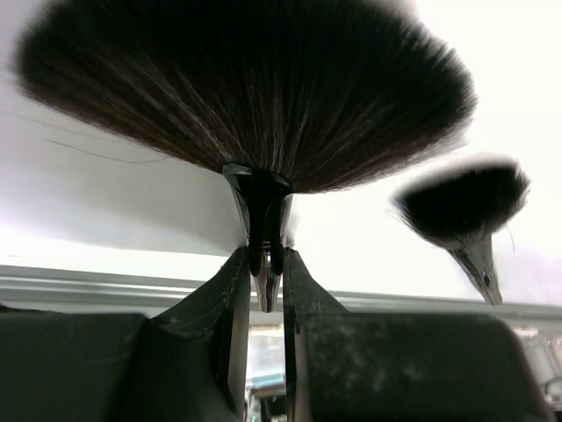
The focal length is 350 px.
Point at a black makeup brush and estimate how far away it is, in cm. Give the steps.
Location: (457, 208)
Endpoints: (448, 251), (523, 173)
Span in the image = √((523 − 448)² + (251 − 173)²) = 108 px
Real span ≈ 3.8 cm
Depth = focal length × real span ÷ span in the image = 350 × 3.8 ÷ 108 = 12.3 cm
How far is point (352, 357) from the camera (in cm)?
3.1
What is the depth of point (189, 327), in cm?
6.5
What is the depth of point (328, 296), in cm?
9.1
